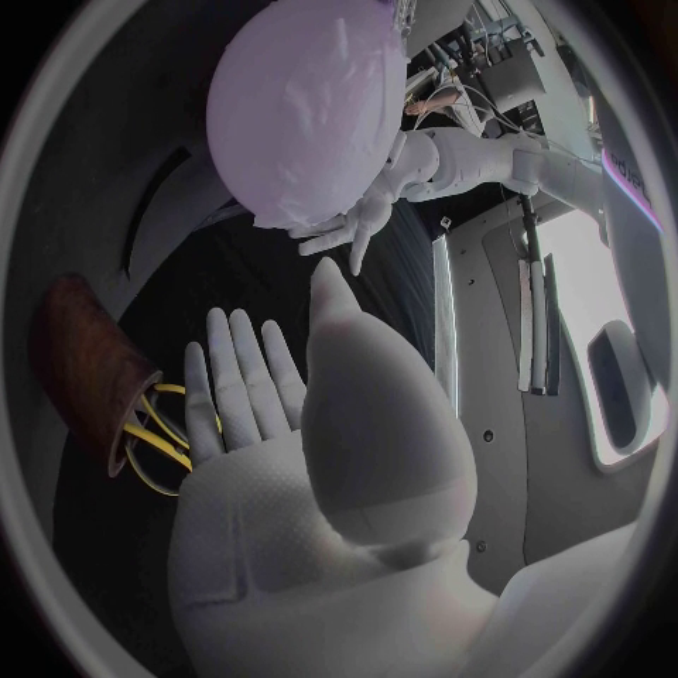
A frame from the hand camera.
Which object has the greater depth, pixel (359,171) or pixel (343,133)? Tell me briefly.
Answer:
Given pixel (359,171) and pixel (343,133), the farther one from the lens is pixel (359,171).
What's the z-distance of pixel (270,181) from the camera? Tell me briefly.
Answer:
The camera sees pixel (270,181) at a depth of 0.099 metres.
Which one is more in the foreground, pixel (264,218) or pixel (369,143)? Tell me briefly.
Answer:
Of pixel (264,218) and pixel (369,143), nearest the camera position is pixel (369,143).
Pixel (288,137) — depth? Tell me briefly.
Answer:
Measured from the camera, pixel (288,137) is 0.077 metres away.
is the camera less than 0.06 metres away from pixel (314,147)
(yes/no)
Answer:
No
